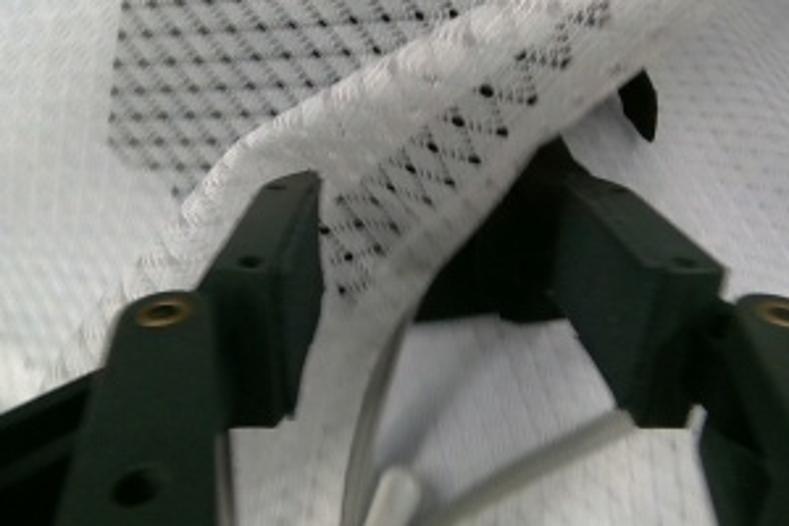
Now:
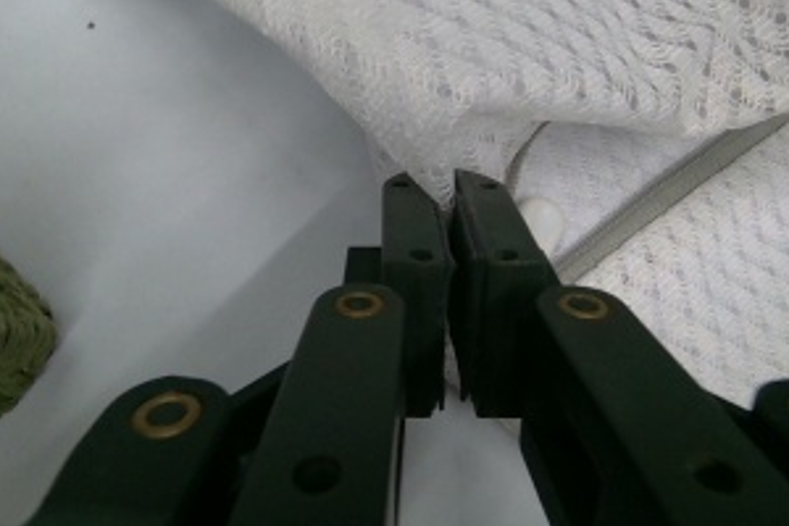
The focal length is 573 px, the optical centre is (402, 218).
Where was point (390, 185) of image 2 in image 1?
on the gripper
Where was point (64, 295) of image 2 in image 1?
out of view
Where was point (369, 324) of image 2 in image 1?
on the gripper
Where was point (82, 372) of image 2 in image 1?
out of view
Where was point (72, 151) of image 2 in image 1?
out of view
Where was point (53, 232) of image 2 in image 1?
out of view
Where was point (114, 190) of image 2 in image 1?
out of view
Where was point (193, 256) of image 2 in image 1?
out of view
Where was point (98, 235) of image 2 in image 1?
out of view
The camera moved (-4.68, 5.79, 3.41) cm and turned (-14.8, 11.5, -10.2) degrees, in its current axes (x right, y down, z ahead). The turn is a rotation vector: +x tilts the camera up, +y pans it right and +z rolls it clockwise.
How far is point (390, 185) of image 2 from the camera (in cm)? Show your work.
Same point in image 1: it moves with the camera, so can't triangulate
Depth by eye ≈ 9.8 cm
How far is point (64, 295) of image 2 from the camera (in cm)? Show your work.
Same point in image 1: out of view, so can't triangulate
Depth by eye ≈ 10.3 cm
